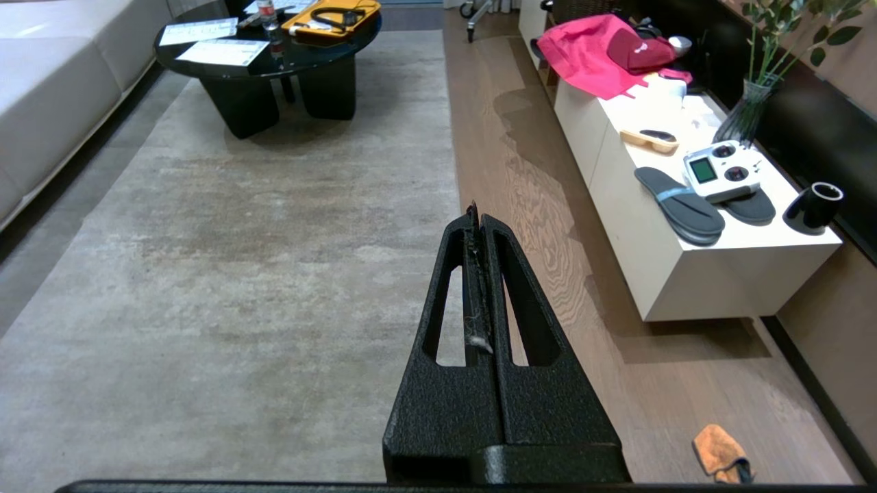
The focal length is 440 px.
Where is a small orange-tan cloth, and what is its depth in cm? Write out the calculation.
Position in the image: (719, 452)
Edge pixels: (701, 467), (742, 447)
Size in the image = sqrt((742 - 701)^2 + (467 - 447)^2) = 46 px
Physical size ≈ 10.2 cm
Distance from the camera = focal length * physical size / size in the image = 440 * 10.2 / 46 = 97.6 cm
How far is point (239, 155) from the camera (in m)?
1.907
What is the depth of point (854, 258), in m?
1.037
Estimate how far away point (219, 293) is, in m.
1.413
